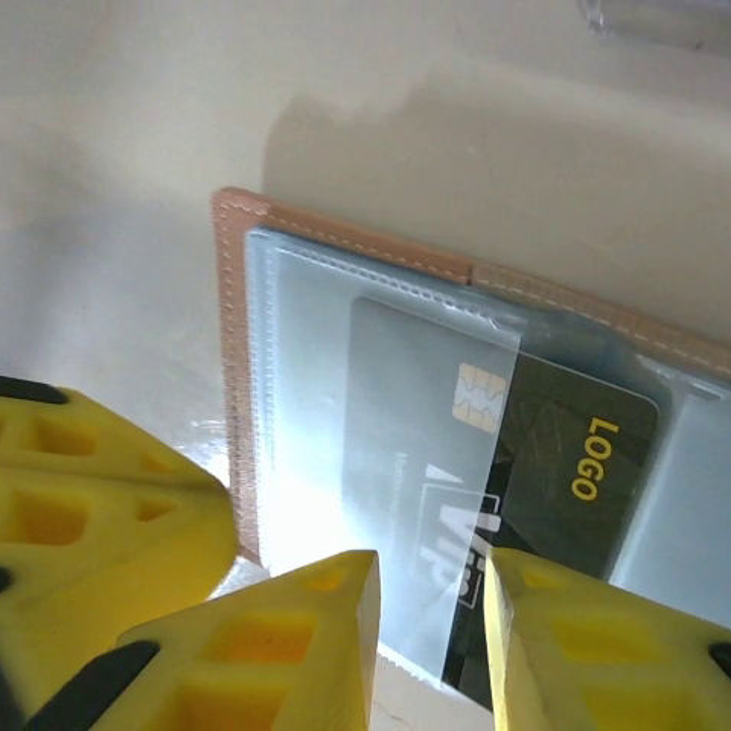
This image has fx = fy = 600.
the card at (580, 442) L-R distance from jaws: 1 in to the right
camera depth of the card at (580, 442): 4 in
